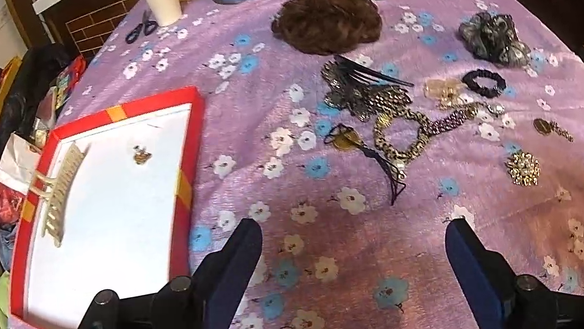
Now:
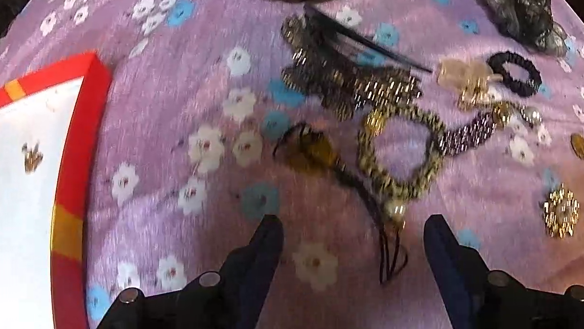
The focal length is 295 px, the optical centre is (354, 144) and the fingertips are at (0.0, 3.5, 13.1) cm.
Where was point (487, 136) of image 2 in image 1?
[460, 124]
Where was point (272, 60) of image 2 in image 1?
[317, 91]
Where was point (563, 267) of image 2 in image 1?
[531, 206]
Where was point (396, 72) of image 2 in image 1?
[392, 88]
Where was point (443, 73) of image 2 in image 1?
[428, 89]
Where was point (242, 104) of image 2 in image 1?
[302, 116]
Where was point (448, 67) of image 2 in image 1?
[430, 84]
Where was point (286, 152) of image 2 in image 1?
[331, 140]
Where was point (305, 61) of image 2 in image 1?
[338, 89]
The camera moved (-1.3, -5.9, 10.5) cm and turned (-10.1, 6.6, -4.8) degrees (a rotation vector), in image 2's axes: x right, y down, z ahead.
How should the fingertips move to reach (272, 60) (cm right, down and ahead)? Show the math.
In image 1: (317, 91)
Lens distortion: too large to triangulate
Depth by eye: about 19.2 cm
Right of the camera: about -5.7 cm
Down from the camera: about -5.7 cm
Offset = (right, down, depth) - fingertips = (-5.7, -5.7, 19.2) - (0.0, 3.5, 13.1) = (-5.7, -9.2, 6.1) cm
Is that point where the fingertips would close? no
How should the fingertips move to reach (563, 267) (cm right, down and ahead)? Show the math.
In image 1: (531, 206)
Lens distortion: too large to triangulate
Depth by eye: about 15.4 cm
Right of the camera: about 14.5 cm
Down from the camera: about 8.5 cm
Offset = (right, down, depth) - fingertips = (14.5, 8.5, 15.4) - (0.0, 3.5, 13.1) = (14.5, 5.0, 2.3) cm
Is that point where the fingertips would close? no
